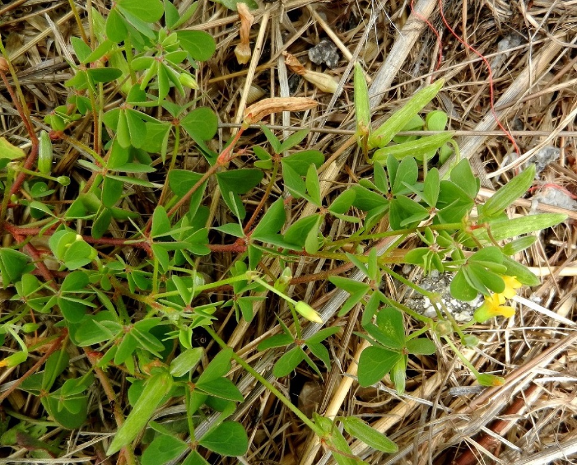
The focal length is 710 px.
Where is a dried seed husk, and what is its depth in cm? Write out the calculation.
Location: (275, 107)
Opposite edges: (244, 114), (315, 101)
Size in pixels = √((315 - 244)² + (114 - 101)²) = 72 px
Actual size ≈ 1.6 cm
Distance = focal length × actual size / size in pixels = 710 × 1.6 / 72 = 15.8 cm
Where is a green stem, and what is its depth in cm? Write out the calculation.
Location: (267, 384)
Opposite edges: (204, 327), (321, 434)
Size in pixels = √((321 - 204)² + (434 - 327)²) = 159 px
Actual size ≈ 3.5 cm
Distance = focal length × actual size / size in pixels = 710 × 3.5 / 159 = 15.6 cm
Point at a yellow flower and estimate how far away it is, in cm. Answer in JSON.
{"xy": [493, 308], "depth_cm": 13.6}
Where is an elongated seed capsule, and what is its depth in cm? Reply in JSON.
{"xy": [45, 153], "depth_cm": 16.3}
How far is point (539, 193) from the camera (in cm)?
20.1
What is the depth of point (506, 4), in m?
0.196
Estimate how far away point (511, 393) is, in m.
0.197
